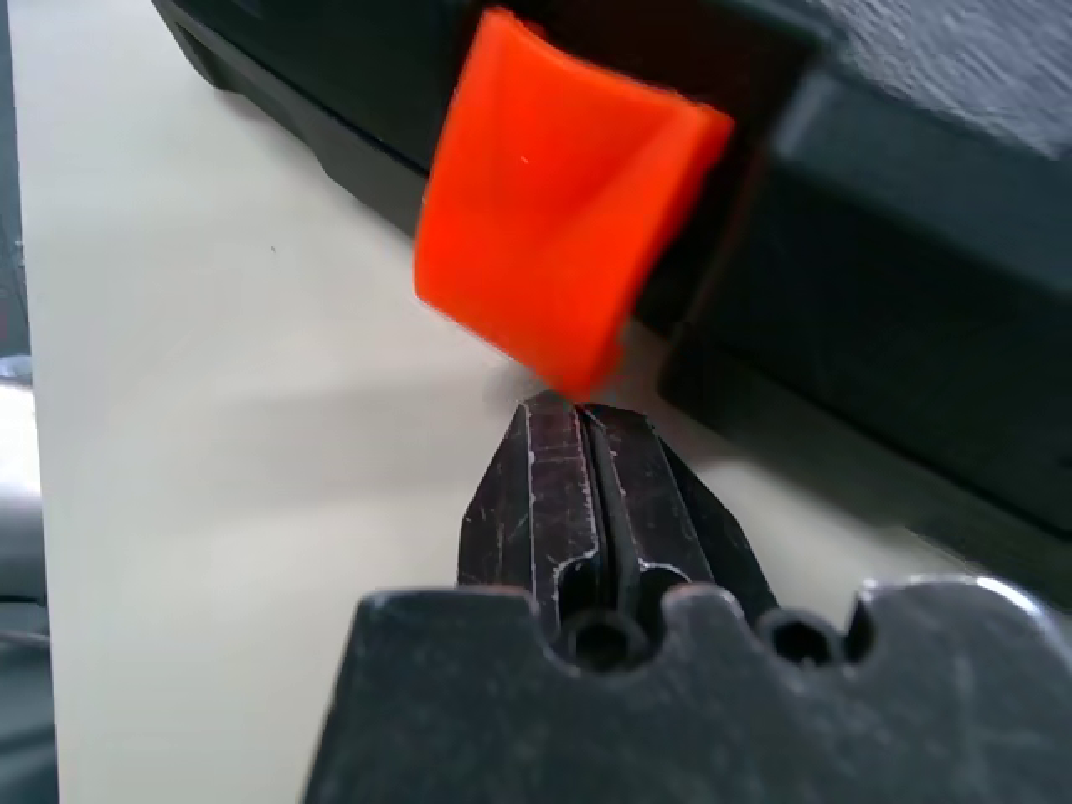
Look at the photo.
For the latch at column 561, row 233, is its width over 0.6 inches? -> Yes
